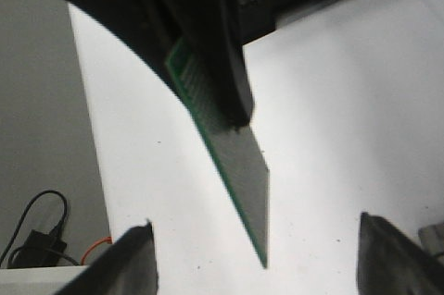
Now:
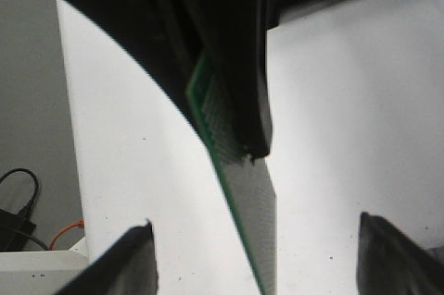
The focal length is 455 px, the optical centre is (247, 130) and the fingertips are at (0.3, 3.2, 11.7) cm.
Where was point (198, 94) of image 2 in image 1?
[177, 66]
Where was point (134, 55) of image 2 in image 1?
[125, 41]
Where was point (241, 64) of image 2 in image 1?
[214, 41]
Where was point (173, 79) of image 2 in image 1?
[156, 55]
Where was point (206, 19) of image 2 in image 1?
[180, 4]
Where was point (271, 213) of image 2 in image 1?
[262, 184]
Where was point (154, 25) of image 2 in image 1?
[138, 15]
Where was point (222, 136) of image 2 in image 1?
[205, 106]
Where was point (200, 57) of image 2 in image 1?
[179, 39]
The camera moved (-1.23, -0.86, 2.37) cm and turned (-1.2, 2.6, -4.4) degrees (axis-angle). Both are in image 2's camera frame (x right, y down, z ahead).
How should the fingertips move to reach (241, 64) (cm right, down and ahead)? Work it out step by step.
Match in image 1: (214, 41)
Lens distortion: small
Corrected for the turn = (214, 41) rotated by (1.2, -2.6, 4.4) degrees = (200, 28)
Shift in x = 200 - 241 = -41 px
Pixels from centre = 200 - 247 = -47 px
Depth = (focal length * move right - pixels from centre * move ahead) / shift = (455 * (-1.23) - (-47) * 2.37) / (-41) = (-559.65 - (-111.39)) / (-41) = -448.26 / (-41) = 10.9 cm
Right of the camera = (x - centre x) * depth / focal length = (241 - 247) * 10.9 / 455 = -0.1 cm
Down from the camera = (y - centre y) * depth / focal length = (64 - 130) * 10.9 / 455 = -1.6 cm
From the fingertips = (right, down, depth) - fingertips = (-0.1, -1.6, 10.9) - (0.3, 3.2, 11.7) = (-0.4, -4.8, -0.8) cm
Between the fingers? no
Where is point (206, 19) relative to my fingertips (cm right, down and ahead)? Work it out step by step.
Match in image 1: (180, 4)
Lens distortion: small
Corrected for the turn = (180, 4) rotated by (1.2, -2.6, 4.4) degrees = (169, -13)
Shift in x = 169 - 206 = -37 px
Pixels from centre = 169 - 247 = -78 px
Depth = (focal length * move right - pixels from centre * move ahead) / shift = (455 * (-1.23) - (-78) * 2.37) / (-37) = (-559.65 - (-184.86)) / (-37) = -374.79 / (-37) = 10.1 cm
Right of the camera = (x - centre x) * depth / focal length = (206 - 247) * 10.1 / 455 = -0.9 cm
Down from the camera = (y - centre y) * depth / focal length = (19 - 130) * 10.1 / 455 = -2.5 cm
From the fingertips = (right, down, depth) - fingertips = (-0.9, -2.5, 10.1) - (0.3, 3.2, 11.7) = (-1.2, -5.7, -1.6) cm
Between the fingers? no
